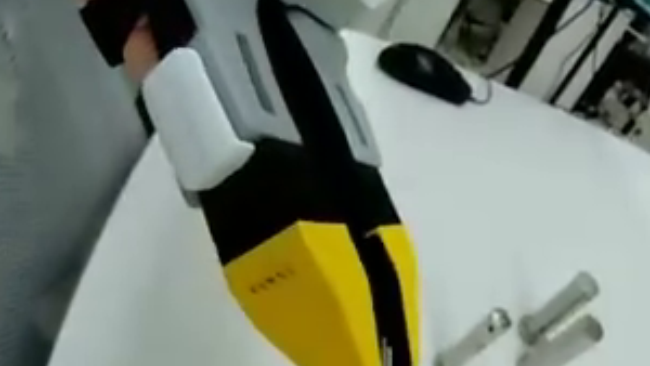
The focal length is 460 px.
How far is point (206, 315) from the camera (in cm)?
23.7
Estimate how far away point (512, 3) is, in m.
2.235
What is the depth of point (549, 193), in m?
0.445
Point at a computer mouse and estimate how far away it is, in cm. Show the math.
Pixel: (404, 61)
Opposite edges: (385, 50), (470, 92)
Size in the image = sqrt((470 - 385)^2 + (92 - 50)^2) = 95 px
True size: about 10.5 cm
Depth = focal length * true size / size in the image = 460 * 10.5 / 95 = 50.8 cm
